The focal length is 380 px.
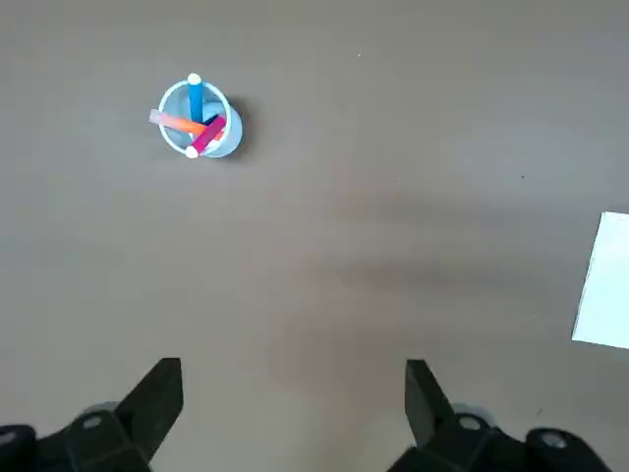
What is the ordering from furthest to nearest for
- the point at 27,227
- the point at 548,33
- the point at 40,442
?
1. the point at 27,227
2. the point at 548,33
3. the point at 40,442

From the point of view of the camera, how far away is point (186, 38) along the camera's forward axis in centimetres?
54.0

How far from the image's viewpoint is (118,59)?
0.55 meters

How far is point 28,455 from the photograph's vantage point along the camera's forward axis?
92 millimetres

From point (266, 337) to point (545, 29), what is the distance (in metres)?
0.61

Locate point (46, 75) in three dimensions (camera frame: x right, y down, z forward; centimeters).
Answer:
(-39.2, -24.2, 54.9)

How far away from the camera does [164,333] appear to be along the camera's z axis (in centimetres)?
61.5

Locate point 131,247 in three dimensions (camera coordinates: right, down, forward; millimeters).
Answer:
(-288, 9, 592)

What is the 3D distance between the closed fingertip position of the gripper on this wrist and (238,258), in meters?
0.45

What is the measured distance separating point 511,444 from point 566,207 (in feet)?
1.96

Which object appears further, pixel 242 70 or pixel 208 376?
pixel 208 376

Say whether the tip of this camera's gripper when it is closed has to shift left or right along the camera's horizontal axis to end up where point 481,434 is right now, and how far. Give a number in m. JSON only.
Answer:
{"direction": "right", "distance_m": 0.048}

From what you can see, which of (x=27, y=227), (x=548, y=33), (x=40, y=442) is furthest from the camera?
(x=27, y=227)

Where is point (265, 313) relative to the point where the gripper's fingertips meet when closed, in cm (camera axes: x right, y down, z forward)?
(-7.2, 6.4, 45.2)

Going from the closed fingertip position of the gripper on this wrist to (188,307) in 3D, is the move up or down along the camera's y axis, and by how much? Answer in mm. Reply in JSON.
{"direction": "down", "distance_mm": 54}

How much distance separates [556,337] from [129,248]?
697mm

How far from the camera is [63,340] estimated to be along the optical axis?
0.62 m

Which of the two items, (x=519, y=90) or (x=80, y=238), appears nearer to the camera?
(x=519, y=90)

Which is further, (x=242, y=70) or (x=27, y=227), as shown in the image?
(x=27, y=227)

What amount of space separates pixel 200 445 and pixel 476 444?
26.83 inches

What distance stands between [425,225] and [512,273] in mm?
161

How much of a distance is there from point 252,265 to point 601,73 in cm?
58.6

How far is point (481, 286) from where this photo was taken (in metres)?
0.60

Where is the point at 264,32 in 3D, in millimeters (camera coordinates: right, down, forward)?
(-73, -296, 539)

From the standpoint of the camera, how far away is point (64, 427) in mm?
644

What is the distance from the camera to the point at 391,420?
25.13 inches

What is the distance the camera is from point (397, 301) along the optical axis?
604 mm
